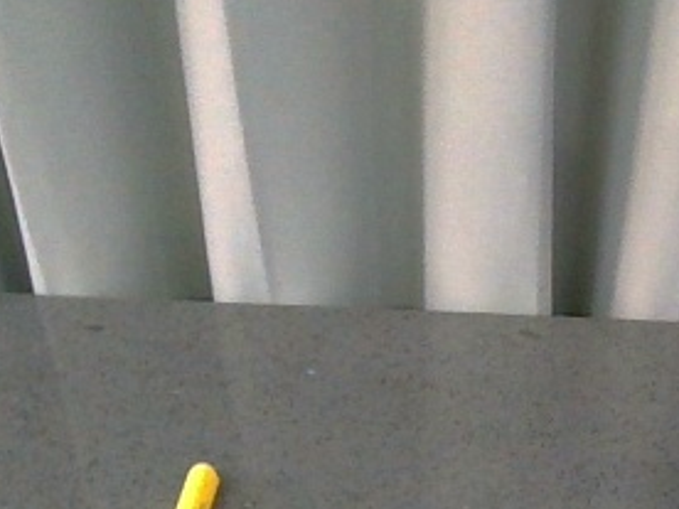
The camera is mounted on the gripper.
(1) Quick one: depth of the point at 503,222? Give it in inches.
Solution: ~24.7 inches.
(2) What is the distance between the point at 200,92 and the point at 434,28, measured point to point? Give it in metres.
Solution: ~0.145 metres.
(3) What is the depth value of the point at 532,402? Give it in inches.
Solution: ~22.1 inches.
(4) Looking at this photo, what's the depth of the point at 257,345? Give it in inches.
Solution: ~25.1 inches.
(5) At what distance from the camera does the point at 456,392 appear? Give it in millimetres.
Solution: ~574 millimetres.
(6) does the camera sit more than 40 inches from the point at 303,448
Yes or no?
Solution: No.
